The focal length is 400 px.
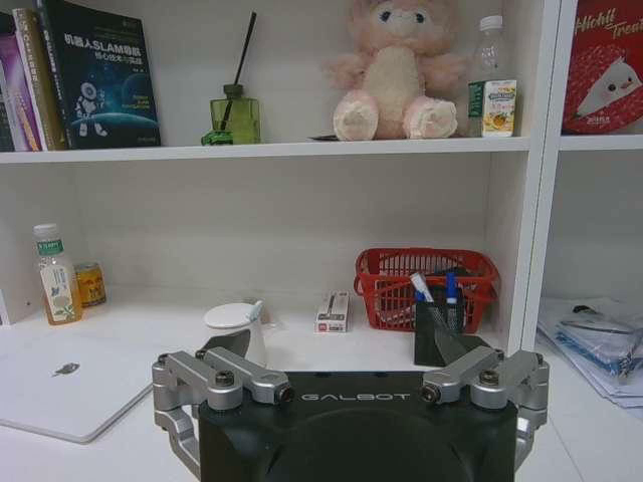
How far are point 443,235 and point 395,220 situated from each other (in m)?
0.105

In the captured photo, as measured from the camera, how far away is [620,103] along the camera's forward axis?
25.30 inches

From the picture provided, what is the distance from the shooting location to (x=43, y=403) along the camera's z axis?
0.537 metres

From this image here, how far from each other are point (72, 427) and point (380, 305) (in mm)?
492

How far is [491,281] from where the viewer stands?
2.181 ft

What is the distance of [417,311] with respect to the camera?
59.9 cm

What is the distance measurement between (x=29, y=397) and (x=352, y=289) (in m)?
0.598

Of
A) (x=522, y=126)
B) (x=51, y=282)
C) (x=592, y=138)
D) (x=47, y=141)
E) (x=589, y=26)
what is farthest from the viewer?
(x=51, y=282)

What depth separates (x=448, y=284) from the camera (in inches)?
25.07

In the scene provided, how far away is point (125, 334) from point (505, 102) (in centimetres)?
76.5

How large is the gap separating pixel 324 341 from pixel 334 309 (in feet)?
0.300

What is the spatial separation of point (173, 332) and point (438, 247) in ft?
1.842

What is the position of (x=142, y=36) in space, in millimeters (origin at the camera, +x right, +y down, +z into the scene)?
(-379, -438, 818)

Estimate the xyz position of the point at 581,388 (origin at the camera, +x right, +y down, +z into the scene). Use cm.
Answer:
(36.4, 20.1, 55.2)

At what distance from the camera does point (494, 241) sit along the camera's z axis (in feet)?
2.378

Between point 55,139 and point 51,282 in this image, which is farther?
point 51,282

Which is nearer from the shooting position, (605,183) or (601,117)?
(601,117)

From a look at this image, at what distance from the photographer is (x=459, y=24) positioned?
70.4 centimetres

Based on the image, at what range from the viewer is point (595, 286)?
0.801 m

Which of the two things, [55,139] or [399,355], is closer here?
[399,355]

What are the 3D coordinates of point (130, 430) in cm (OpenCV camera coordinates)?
(-24.5, 23.4, 49.7)

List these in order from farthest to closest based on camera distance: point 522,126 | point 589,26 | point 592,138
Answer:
point 589,26 → point 522,126 → point 592,138

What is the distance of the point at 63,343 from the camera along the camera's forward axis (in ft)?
2.284
